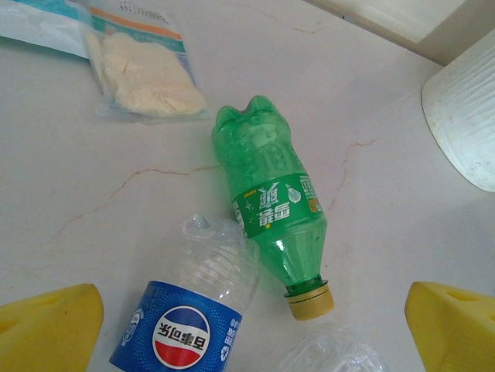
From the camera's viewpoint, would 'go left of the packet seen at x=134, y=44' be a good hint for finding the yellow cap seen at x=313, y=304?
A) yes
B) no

B

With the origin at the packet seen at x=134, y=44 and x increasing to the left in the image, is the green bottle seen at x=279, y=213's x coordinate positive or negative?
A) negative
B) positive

A

